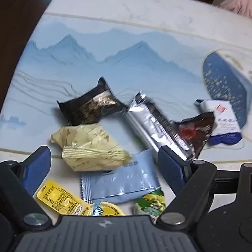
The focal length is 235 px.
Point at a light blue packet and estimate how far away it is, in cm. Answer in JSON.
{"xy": [120, 181], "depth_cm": 24.3}
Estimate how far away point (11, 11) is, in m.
1.69
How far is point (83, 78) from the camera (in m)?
0.35
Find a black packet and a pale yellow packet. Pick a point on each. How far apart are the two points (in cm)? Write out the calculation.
Black packet: at (90, 105), depth: about 28.4 cm
Pale yellow packet: at (90, 146), depth: about 22.0 cm
Gap across the image: about 3.8 cm
Depth gap = 28.4 - 22.0 = 6.4 cm
Distance = sqrt(gap across the image^2 + depth gap^2) = sqrt(3.8^2 + 6.4^2) = 7.4 cm
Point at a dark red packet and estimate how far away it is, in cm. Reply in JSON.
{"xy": [196, 132], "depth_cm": 29.2}
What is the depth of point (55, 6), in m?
0.46
